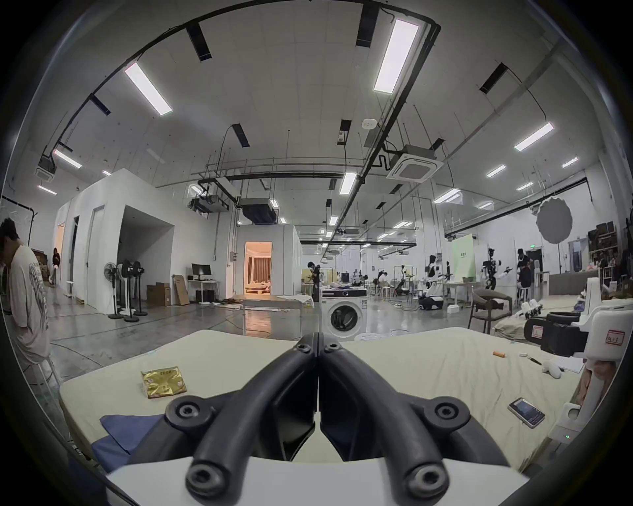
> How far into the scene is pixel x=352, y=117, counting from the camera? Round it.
About 4.4 m from the camera.
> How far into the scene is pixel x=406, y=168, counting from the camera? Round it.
About 3.5 m from the camera.
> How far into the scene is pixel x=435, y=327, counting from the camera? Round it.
About 2.8 m from the camera.
